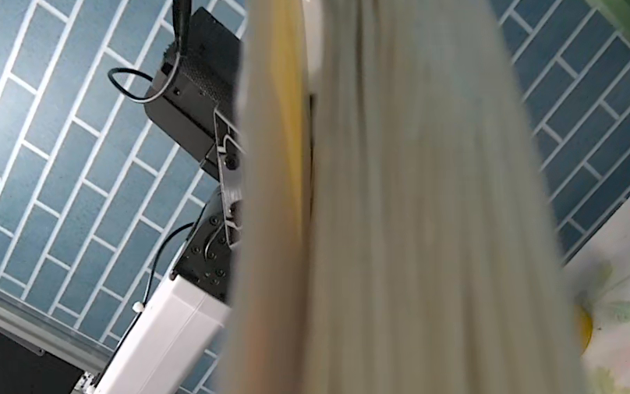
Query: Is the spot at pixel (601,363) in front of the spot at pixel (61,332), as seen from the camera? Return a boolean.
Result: true
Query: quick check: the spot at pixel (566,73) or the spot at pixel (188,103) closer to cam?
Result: Between the spot at pixel (566,73) and the spot at pixel (188,103), the one closer to the camera is the spot at pixel (188,103).
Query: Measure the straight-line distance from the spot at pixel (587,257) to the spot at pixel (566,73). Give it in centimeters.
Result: The estimated distance from the spot at pixel (566,73) to the spot at pixel (587,257) is 21.7 cm.
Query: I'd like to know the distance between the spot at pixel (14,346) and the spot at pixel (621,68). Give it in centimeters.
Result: Straight-line distance, the spot at pixel (14,346) to the spot at pixel (621,68): 96.2 cm.
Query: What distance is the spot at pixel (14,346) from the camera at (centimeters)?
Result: The range from the camera to the spot at pixel (14,346) is 83.7 cm.
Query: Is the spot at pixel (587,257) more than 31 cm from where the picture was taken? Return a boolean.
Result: true
